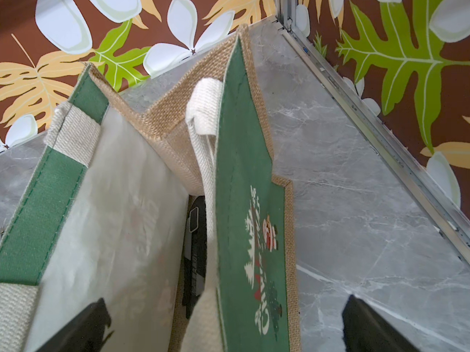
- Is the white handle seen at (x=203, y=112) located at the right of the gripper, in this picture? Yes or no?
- No
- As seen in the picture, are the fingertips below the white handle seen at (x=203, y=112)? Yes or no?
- Yes.
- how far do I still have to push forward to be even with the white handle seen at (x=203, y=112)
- 84 mm forward.
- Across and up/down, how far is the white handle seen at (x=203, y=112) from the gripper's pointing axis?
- 10 mm left / 56 mm up.
